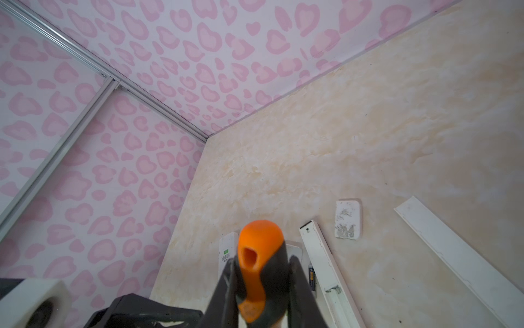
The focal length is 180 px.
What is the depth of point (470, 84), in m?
0.259
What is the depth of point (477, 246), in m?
0.192
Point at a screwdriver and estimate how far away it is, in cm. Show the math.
Position in the image: (262, 292)
Edge pixels: (237, 274), (289, 273)
Size in pixels = √((289 - 237)² + (274 - 273)²) = 52 px
True size ≈ 2.2 cm
Depth = focal length × true size / size in pixels = 180 × 2.2 / 52 = 7.6 cm
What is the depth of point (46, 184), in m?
0.535
